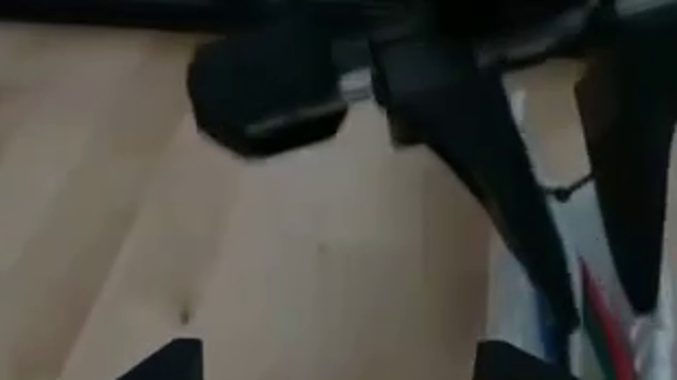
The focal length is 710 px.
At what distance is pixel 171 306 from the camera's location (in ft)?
0.926

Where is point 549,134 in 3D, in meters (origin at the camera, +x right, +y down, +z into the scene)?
(0.109, -0.028, 0.387)

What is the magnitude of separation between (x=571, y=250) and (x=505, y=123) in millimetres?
119

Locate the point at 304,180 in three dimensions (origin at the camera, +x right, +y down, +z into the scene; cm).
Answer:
(-1.7, -0.4, 35.3)

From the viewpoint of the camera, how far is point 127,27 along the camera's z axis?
0.476 meters

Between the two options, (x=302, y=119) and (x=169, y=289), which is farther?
(x=169, y=289)

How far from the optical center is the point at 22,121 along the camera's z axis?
0.385 metres

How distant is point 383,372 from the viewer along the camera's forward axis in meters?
0.262

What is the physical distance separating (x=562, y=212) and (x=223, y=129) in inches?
7.12

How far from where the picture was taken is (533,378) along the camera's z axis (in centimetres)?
8.8

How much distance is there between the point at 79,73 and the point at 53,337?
212 mm

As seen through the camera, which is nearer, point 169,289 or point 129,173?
point 169,289

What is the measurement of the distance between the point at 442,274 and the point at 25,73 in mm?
286

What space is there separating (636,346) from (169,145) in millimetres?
240

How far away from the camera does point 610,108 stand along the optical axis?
193mm

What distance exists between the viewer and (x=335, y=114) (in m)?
0.234

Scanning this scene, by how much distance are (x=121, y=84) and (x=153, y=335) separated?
20.0cm

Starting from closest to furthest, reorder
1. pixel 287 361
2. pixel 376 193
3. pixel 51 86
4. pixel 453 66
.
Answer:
1. pixel 453 66
2. pixel 287 361
3. pixel 376 193
4. pixel 51 86

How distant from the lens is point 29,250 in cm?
30.4

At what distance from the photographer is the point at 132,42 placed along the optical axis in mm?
460

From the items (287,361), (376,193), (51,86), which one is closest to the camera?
(287,361)

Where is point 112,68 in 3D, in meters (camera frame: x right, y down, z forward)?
(-0.140, -0.075, 0.434)

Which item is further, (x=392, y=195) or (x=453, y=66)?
(x=392, y=195)
